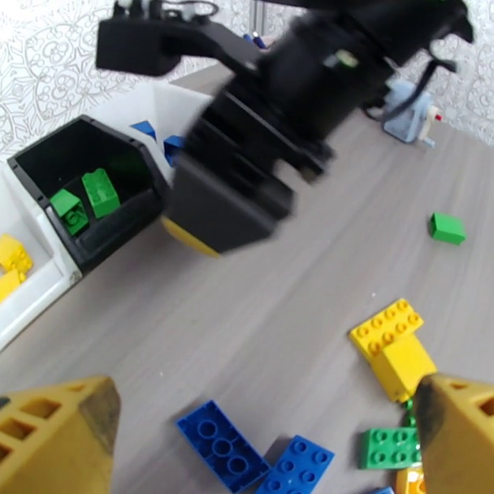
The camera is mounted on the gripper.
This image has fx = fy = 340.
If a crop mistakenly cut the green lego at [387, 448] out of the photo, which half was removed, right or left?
right
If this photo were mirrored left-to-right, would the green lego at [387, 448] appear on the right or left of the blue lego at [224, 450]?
left
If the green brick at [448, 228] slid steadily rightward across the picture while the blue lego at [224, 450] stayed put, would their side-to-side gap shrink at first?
no
